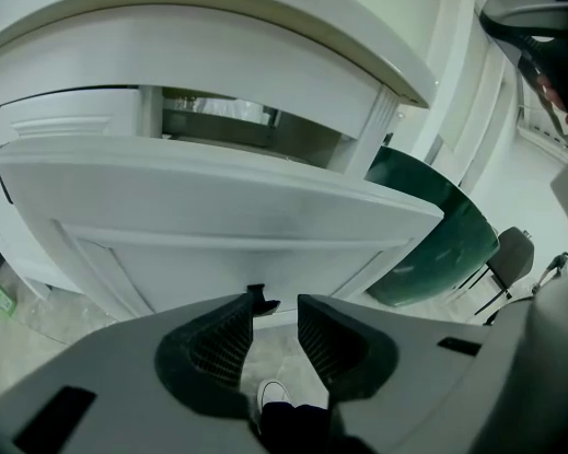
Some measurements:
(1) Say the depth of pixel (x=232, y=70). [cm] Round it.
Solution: 12 cm
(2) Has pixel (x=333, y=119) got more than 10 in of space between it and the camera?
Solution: No
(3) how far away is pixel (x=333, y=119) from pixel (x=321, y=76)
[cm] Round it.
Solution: 6 cm
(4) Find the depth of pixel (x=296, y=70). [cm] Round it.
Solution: 13 cm
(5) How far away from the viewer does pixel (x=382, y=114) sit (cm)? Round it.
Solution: 19 cm
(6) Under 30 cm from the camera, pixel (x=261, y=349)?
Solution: No
